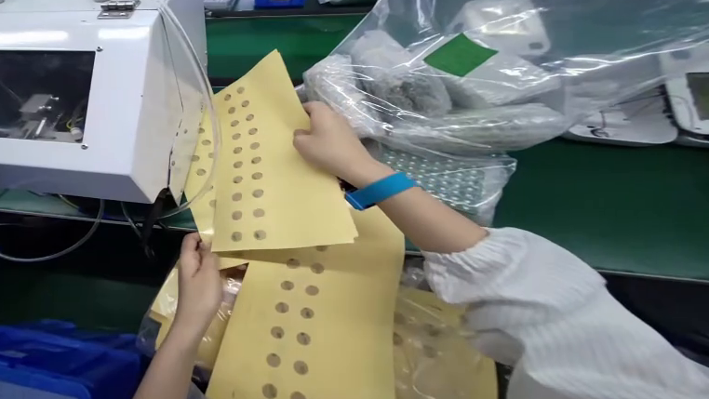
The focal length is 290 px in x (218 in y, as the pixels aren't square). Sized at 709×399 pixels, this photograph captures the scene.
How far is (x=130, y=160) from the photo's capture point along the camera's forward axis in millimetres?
154

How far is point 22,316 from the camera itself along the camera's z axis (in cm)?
78.1

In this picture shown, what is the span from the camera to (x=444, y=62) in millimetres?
375

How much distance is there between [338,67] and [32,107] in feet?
1.138

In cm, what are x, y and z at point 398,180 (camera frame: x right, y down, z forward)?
(3.6, -2.4, 32.3)

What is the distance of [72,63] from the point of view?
0.410 ft

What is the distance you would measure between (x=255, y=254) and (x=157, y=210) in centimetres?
13.8

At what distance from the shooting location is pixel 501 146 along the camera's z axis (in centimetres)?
44.2

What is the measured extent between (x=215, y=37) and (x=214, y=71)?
0.121 meters

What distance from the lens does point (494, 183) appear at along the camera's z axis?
464 millimetres

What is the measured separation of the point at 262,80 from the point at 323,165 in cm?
21.2

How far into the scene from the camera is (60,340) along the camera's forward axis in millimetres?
556

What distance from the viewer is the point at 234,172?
38.1 centimetres

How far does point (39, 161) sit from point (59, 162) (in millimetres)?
16

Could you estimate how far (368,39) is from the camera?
0.432 metres

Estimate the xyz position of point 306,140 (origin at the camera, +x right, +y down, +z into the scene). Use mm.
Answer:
(-41, -81, 328)

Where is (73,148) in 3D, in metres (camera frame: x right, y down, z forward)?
(-0.172, -0.039, 0.136)

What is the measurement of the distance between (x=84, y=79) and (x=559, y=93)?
0.640m
